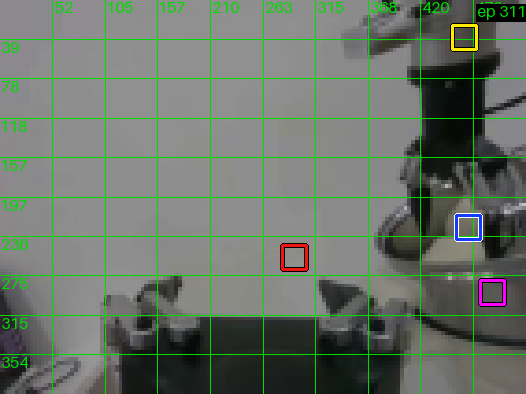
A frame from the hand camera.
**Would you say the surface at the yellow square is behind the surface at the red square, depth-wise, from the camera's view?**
Nope

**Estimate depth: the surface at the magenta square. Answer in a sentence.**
From the lens, the surface at the magenta square is about 10.6in away.

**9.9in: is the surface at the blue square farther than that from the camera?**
Yep

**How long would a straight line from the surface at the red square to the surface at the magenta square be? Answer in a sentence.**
The real-world distance between the surface at the red square and the surface at the magenta square is approximately 17.4in.

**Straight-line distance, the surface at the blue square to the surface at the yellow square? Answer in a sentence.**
The vector from the surface at the blue square to the surface at the yellow square has a length of 9.5in.

